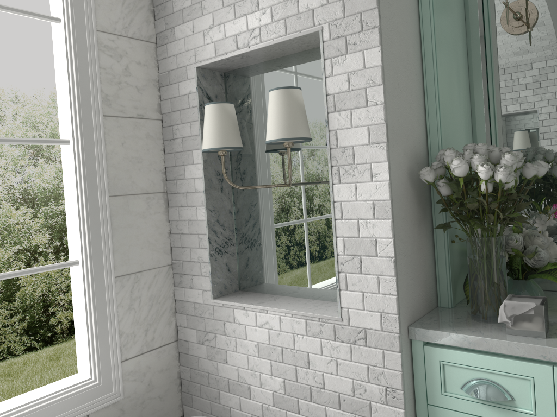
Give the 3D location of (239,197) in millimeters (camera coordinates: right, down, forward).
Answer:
(-194, 47, 2367)

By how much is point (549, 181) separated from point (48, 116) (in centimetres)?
689

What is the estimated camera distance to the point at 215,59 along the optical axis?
2.15 metres

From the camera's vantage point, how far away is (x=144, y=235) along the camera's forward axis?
2306mm

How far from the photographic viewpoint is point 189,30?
7.41 ft

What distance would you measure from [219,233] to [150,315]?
0.52m

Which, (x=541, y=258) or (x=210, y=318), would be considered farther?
(x=210, y=318)

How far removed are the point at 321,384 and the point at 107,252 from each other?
108 cm

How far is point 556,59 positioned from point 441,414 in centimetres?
150

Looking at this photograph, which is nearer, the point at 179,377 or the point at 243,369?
the point at 243,369

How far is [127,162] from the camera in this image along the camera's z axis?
7.37 ft

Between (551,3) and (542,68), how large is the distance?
0.27 meters

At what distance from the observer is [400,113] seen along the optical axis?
177 centimetres

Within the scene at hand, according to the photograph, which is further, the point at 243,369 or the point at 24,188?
the point at 24,188

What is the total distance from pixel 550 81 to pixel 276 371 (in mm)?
1693

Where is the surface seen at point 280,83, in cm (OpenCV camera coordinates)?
(1, -47, 217)

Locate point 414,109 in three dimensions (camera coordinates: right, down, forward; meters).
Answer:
(0.53, -0.30, 1.87)

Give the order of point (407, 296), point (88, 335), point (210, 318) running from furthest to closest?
1. point (210, 318)
2. point (88, 335)
3. point (407, 296)

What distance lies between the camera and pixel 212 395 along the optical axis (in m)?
2.29

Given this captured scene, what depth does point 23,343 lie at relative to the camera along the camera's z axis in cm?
671

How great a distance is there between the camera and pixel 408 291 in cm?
175

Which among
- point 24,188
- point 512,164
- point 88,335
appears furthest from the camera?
point 24,188

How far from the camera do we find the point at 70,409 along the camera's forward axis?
198cm
